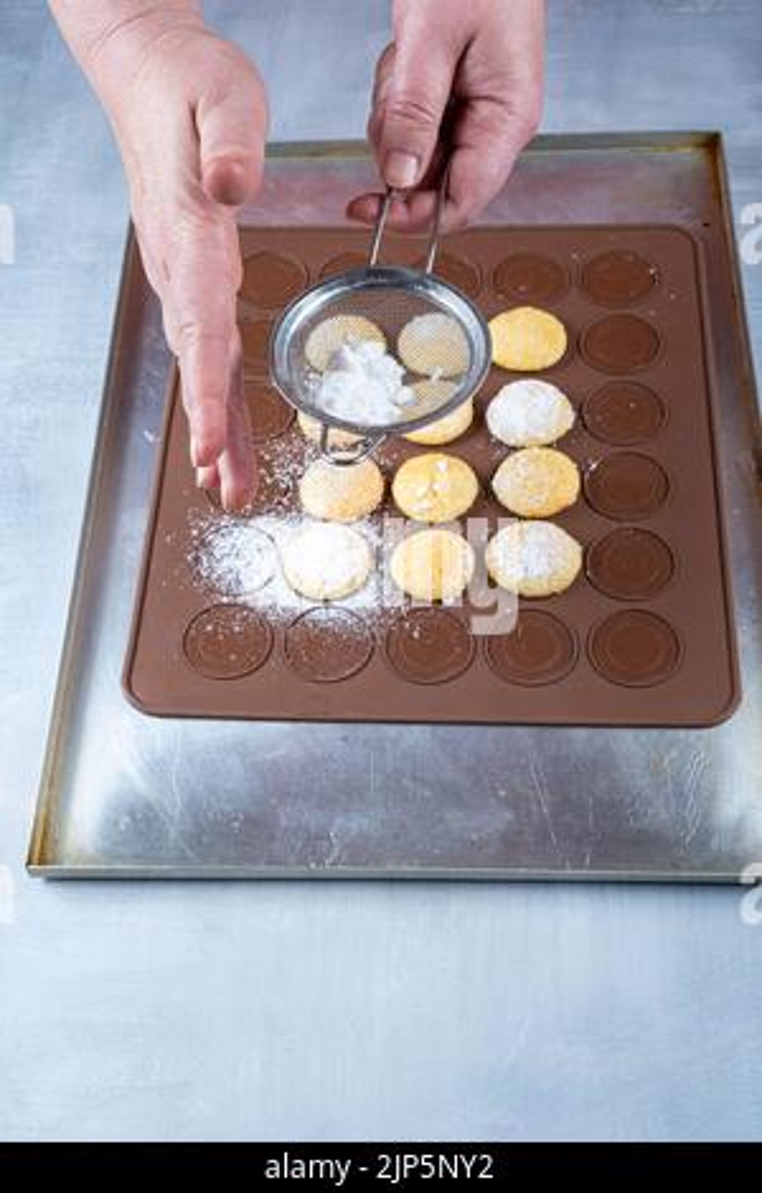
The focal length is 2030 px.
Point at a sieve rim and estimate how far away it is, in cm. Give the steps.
Position in the image: (382, 283)
Endpoints: (270, 343), (488, 336)
Apparent size = sqrt((488 - 270)**2 + (343 - 336)**2) = 218 px
Real size ~ 9.0 cm
Depth = focal length * real size / apparent size = 2030 * 9.0 / 218 = 83.8 cm
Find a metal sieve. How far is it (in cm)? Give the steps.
Position in the image: (392, 321)
Endpoints: (293, 404), (458, 290)
Apparent size = sqrt((458 - 293)**2 + (404 - 290)**2) = 201 px
Real size ~ 8.3 cm
Depth = focal length * real size / apparent size = 2030 * 8.3 / 201 = 83.8 cm
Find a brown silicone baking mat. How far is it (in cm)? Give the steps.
Position in the image: (435, 653)
Endpoints: (125, 673), (709, 409)
Apparent size = sqrt((709 - 125)**2 + (673 - 409)**2) = 641 px
Real size ~ 26.6 cm
Depth = focal length * real size / apparent size = 2030 * 26.6 / 641 = 84.2 cm
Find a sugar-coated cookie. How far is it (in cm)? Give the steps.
Position in the image: (534, 559)
Endpoints: (486, 557), (580, 562)
Apparent size = sqrt((580 - 486)**2 + (562 - 557)**2) = 94 px
Real size ~ 3.9 cm
Depth = focal length * real size / apparent size = 2030 * 3.9 / 94 = 84.2 cm
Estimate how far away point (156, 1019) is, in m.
0.782
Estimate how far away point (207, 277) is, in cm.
73.0
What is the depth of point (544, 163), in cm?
98.6
